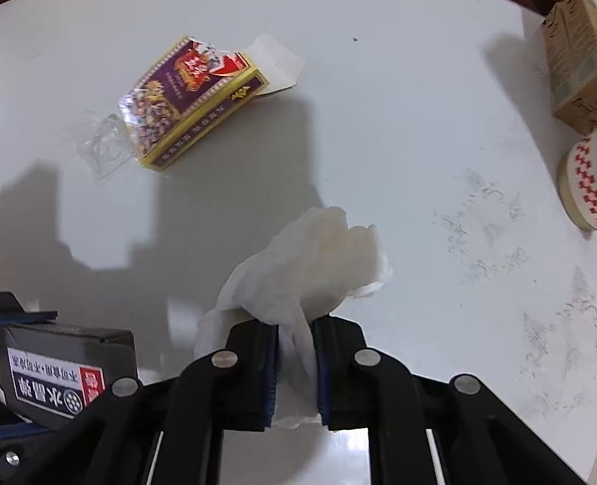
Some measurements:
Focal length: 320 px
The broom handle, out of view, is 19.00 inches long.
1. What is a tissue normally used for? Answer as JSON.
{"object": "tissue", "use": "wiping or cleaning"}
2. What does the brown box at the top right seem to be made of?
Cardboard
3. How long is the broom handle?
19.00 inches
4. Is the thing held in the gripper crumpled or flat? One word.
Crumpled
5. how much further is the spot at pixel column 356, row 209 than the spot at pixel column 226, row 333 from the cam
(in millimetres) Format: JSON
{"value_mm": 71}
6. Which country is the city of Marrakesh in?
Marrakesh is in Morocco.
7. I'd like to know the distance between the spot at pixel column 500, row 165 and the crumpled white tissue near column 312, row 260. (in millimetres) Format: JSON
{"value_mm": 163}
